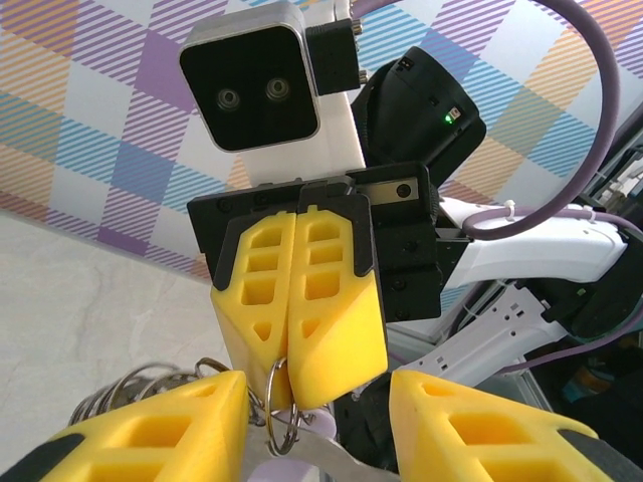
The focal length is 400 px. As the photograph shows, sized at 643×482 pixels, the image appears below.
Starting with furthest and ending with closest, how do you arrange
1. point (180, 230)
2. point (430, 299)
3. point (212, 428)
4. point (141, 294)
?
point (180, 230)
point (141, 294)
point (430, 299)
point (212, 428)

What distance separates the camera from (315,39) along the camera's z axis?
0.131 meters

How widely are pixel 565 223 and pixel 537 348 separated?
0.170 meters

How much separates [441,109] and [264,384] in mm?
175

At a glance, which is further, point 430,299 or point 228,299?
point 430,299

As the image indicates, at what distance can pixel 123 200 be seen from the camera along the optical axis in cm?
68.3

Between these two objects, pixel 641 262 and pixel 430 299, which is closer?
pixel 430 299

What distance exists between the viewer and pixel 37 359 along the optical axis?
46.6 centimetres

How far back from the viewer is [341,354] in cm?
10.4

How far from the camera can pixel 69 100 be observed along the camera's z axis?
58.8cm

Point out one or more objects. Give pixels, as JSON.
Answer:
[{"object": "keyring", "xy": [279, 407]}]

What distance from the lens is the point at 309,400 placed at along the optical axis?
0.322ft

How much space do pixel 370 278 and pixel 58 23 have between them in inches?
25.12

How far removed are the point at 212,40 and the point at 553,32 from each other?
0.626 meters

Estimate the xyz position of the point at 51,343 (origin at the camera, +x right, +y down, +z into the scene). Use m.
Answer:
(-0.330, 0.127, 0.488)

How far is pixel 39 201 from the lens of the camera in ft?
2.222

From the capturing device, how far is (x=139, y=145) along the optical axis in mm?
631

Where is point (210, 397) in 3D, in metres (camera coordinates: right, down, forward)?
(-0.021, 0.030, 0.077)
